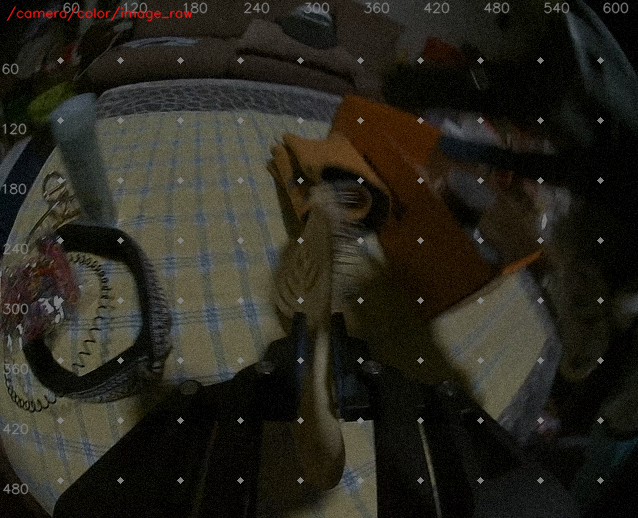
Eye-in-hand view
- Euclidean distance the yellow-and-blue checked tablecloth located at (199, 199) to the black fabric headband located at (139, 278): 113 millimetres
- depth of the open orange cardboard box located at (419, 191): 204 millimetres
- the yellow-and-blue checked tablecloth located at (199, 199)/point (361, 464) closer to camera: point (361, 464)
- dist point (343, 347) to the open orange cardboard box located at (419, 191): 167 millimetres
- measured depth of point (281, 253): 208 millimetres
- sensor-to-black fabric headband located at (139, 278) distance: 120 millimetres
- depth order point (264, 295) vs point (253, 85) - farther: point (253, 85)
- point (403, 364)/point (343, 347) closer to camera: point (343, 347)
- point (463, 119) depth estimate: 557 millimetres
